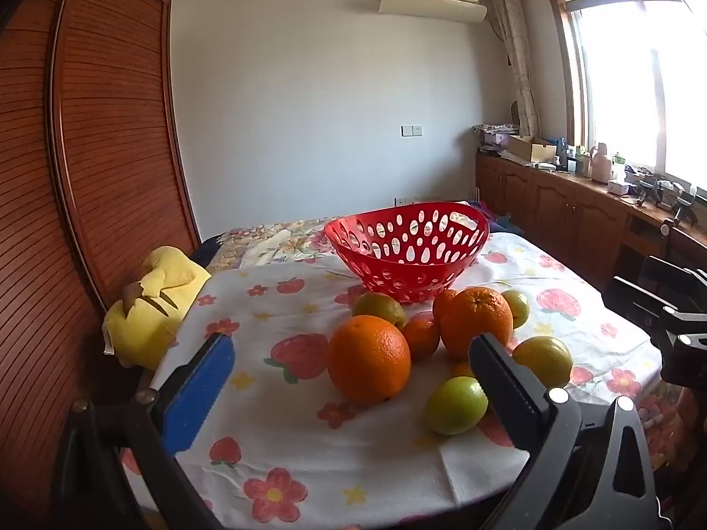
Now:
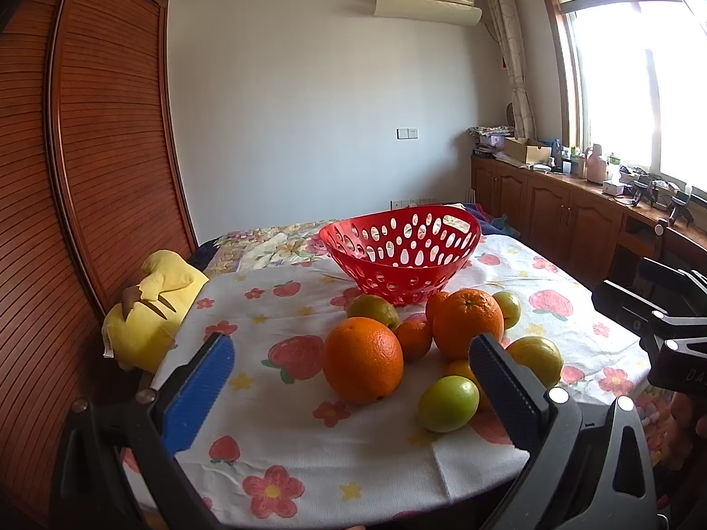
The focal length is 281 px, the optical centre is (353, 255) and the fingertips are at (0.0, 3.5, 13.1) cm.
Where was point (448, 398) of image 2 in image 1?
[456, 399]
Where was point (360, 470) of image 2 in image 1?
[365, 474]
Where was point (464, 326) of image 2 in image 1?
[473, 326]
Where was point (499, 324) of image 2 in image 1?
[509, 323]
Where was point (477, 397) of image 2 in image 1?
[486, 398]
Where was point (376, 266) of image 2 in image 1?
[382, 263]
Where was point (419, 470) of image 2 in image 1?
[426, 474]
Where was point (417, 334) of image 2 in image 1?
[424, 333]
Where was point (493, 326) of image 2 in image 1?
[502, 326]
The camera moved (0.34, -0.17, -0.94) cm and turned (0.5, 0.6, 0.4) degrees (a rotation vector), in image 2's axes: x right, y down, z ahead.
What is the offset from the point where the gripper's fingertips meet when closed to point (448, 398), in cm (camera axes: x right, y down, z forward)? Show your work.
In image 1: (456, 399)
Lens distortion: too large to triangulate
Depth by eye ≈ 20.3 cm
Right of the camera ≈ 7.9 cm
Down from the camera ≈ 12.0 cm
Offset = (right, down, depth) - fingertips = (7.9, 12.0, 20.3) - (0.0, 3.5, 13.1) = (7.9, 8.5, 7.2) cm
Is that point where the fingertips would close? no
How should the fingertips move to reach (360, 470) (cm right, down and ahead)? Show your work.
In image 1: (365, 474)
Lens distortion: too large to triangulate
Depth by eye ≈ 18.7 cm
Right of the camera ≈ 0.6 cm
Down from the camera ≈ 18.4 cm
Offset = (right, down, depth) - fingertips = (0.6, 18.4, 18.7) - (0.0, 3.5, 13.1) = (0.6, 14.9, 5.6) cm
Is that point where the fingertips would close? no
